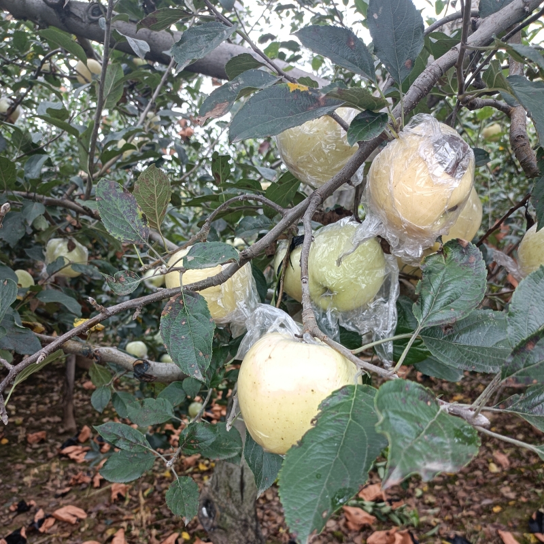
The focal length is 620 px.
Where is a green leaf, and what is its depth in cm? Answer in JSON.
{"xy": [421, 434], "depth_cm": 34.4}
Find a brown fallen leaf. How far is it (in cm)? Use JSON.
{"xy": [69, 514], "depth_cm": 129.3}
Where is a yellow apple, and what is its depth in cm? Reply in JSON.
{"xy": [287, 387], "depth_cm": 44.1}
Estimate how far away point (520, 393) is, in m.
0.401
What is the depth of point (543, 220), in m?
0.590
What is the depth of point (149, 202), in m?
0.549
